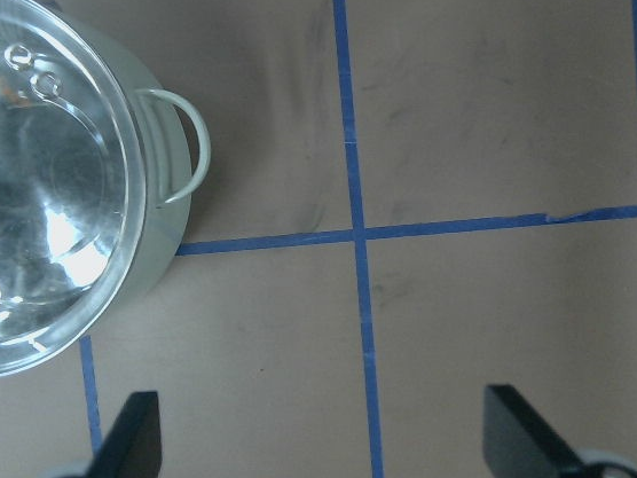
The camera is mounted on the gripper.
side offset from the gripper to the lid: left 17.9 cm
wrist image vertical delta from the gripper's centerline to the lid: up 4.9 cm
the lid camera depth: 34.7 cm
